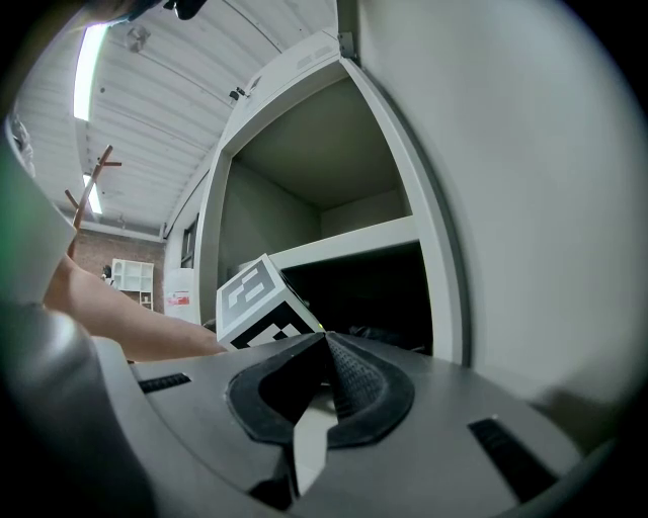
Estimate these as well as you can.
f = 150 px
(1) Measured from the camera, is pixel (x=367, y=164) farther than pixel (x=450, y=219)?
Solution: Yes
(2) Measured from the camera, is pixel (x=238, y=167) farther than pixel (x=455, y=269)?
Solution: Yes
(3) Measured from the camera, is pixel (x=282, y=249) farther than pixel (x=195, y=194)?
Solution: No
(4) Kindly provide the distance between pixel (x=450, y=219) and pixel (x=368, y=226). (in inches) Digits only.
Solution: 17.5
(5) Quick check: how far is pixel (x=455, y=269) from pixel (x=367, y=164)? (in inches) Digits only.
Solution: 14.7
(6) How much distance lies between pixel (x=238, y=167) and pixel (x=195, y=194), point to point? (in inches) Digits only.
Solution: 102.0
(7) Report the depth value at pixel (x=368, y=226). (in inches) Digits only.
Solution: 19.0
